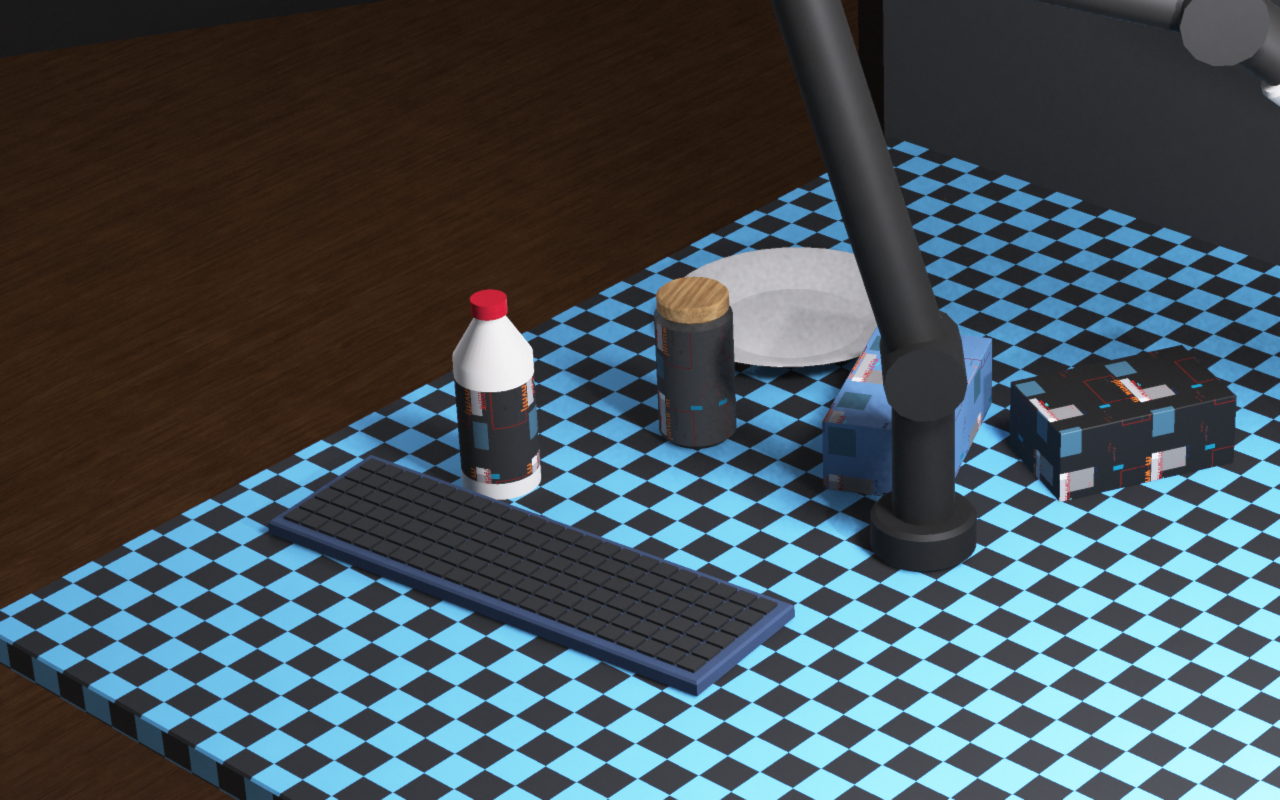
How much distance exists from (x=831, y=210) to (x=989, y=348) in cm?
42.0

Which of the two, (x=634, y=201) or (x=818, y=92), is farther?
(x=634, y=201)

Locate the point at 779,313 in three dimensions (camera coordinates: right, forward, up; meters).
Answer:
(0.127, 3.063, 0.079)

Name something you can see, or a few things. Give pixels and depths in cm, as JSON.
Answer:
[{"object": "box", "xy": [1122, 422], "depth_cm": 274.6}, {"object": "keyboard", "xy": [535, 573], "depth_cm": 267.1}]

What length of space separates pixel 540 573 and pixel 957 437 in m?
0.378

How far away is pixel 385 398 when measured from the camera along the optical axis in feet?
15.804

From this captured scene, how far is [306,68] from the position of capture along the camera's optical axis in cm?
585.7

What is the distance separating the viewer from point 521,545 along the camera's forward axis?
2.708m

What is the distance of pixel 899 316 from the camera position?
8.473 feet

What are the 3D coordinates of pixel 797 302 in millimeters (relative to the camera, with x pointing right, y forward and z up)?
(144, 3080, 89)

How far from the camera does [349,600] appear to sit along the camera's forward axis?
2.680 m

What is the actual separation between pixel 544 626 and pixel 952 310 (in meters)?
0.630

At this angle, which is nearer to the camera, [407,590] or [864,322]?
[407,590]

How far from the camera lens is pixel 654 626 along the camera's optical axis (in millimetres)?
2596

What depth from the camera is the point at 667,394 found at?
284.3cm

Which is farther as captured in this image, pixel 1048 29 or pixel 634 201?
pixel 634 201

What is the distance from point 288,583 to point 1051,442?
630mm

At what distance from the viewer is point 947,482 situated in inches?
104.84
